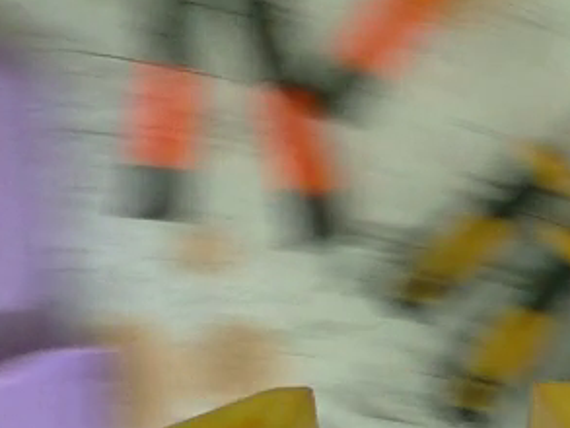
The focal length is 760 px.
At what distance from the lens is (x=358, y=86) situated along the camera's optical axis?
0.737 ft

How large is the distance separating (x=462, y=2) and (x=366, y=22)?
0.097 feet

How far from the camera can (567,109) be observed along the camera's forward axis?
19.7cm

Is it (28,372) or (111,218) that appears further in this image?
(111,218)

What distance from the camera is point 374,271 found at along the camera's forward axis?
226 mm

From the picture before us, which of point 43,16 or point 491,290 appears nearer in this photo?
point 491,290

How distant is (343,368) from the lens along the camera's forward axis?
0.765 feet

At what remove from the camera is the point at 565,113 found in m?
0.20

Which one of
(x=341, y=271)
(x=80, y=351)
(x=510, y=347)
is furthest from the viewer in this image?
(x=80, y=351)

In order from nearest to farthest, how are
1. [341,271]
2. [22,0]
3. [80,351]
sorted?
[341,271] < [80,351] < [22,0]

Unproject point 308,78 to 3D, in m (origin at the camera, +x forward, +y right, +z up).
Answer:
(0.232, 0.007, 0.041)

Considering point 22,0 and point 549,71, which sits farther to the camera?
point 22,0

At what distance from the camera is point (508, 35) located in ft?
0.67

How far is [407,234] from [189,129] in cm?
8.0

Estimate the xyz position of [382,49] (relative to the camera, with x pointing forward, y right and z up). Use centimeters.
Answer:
(21.8, 2.8, 4.8)

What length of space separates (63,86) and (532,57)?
16.2 centimetres

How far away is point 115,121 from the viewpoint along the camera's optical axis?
26.6cm

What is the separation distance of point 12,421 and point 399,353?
11.1 cm

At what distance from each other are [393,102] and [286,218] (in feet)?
0.16

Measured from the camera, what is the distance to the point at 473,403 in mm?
203

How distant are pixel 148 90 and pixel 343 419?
0.401ft

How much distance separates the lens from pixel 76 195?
0.27m

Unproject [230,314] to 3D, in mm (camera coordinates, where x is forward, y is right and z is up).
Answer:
(250, -16, -31)
